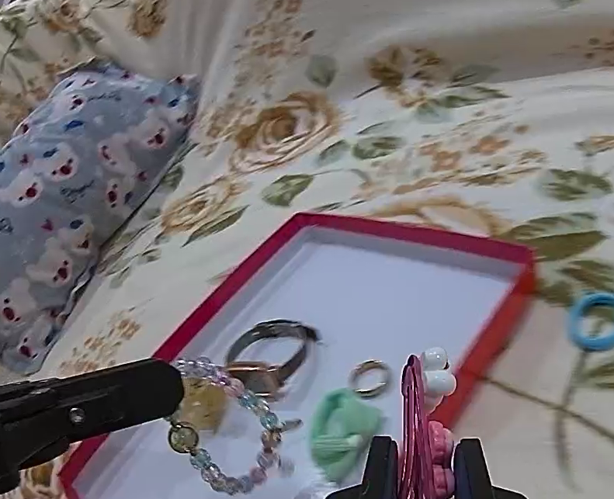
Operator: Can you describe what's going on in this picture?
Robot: A black gripper is holding a pink item with beads or balls on it above a shallow white tray with a red rim. The tray holds small accessories, including a watch, a ring, a beaded bracelet and something soft and green. It all rests on a cream floral fabric, with a blue patterned pillow off to the left.
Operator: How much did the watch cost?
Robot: The photo can't tell me that.
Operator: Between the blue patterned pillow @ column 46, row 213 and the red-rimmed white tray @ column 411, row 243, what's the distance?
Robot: approximately 21.2 inches
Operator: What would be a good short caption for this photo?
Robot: Gripper sorting accessories over a floral sheet
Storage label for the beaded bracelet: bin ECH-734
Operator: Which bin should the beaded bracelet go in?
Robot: Bin ECH-734
